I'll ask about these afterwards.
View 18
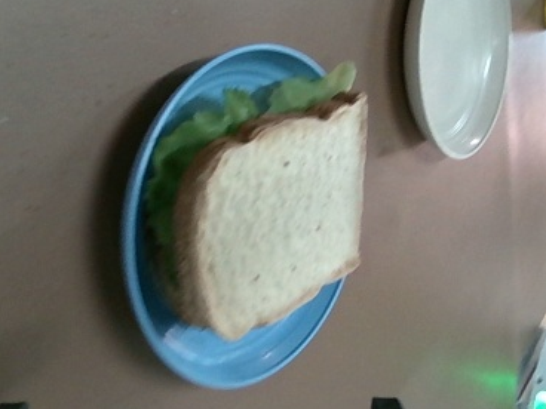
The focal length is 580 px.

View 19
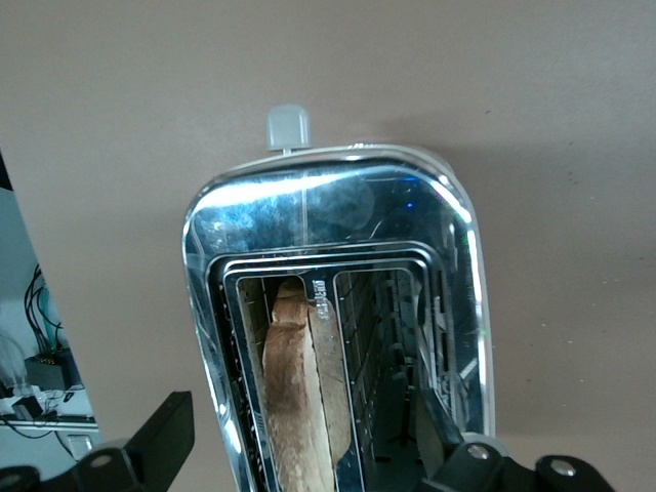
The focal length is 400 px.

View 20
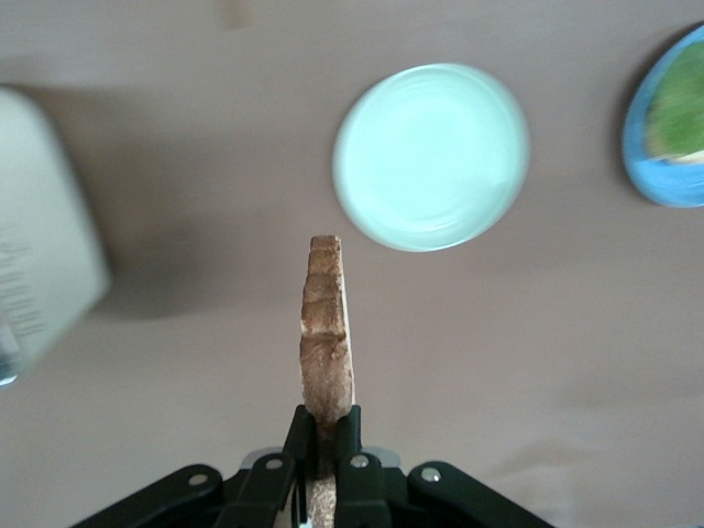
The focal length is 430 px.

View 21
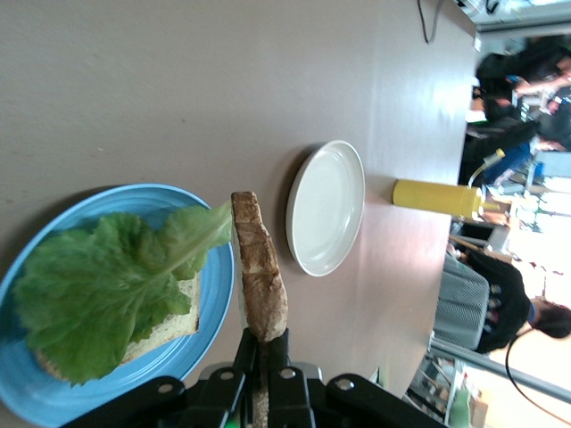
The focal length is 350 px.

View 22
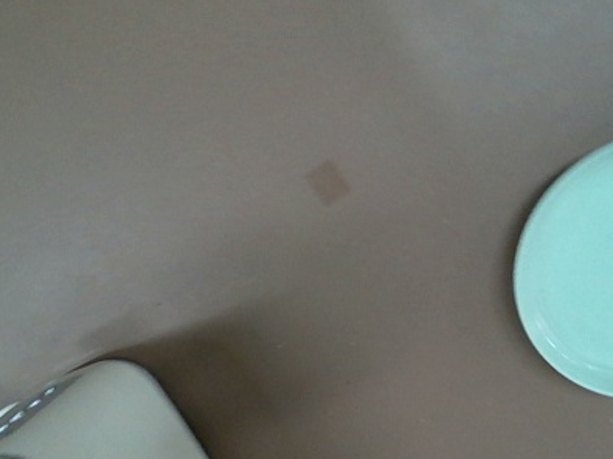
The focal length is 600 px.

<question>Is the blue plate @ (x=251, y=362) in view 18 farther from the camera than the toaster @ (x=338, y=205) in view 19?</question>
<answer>Yes</answer>
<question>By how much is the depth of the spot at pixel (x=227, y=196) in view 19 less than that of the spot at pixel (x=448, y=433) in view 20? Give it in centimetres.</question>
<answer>48.8</answer>
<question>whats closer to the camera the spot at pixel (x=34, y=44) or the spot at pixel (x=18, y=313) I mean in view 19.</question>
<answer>spot at pixel (x=34, y=44)</answer>
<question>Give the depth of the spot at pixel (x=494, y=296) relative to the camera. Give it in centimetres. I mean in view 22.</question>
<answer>47.3</answer>
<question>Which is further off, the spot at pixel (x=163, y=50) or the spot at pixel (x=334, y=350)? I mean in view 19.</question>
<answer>spot at pixel (x=163, y=50)</answer>
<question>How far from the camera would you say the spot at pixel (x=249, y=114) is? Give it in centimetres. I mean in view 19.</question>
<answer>36.4</answer>
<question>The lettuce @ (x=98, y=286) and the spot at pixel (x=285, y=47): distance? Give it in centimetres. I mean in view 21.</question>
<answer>33.2</answer>
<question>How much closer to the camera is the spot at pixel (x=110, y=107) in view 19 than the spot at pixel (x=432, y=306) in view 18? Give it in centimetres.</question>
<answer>23.0</answer>
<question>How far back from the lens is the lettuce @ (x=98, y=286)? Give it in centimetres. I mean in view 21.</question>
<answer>25.1</answer>
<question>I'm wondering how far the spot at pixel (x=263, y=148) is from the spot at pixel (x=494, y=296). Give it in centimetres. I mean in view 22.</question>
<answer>21.6</answer>
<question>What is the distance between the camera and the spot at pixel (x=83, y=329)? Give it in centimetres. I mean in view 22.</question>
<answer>52.0</answer>
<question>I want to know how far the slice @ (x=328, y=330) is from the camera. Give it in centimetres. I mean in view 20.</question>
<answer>15.0</answer>
